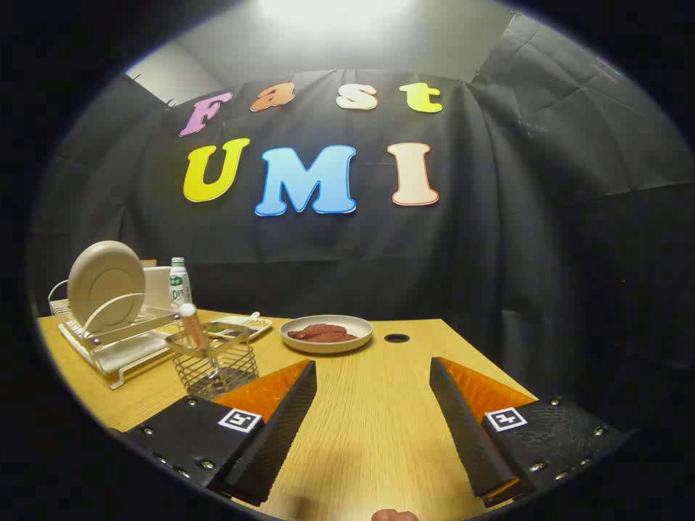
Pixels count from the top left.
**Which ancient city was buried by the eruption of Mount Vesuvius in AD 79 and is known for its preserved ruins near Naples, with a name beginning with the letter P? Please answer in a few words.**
Pompeii

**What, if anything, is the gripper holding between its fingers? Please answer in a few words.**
Nothing

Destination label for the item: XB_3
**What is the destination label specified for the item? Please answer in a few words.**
XB_3

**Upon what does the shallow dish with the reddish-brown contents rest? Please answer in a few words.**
On the wooden table

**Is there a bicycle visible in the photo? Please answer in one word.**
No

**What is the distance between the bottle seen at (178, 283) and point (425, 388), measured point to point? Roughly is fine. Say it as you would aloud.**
sixty centimetres

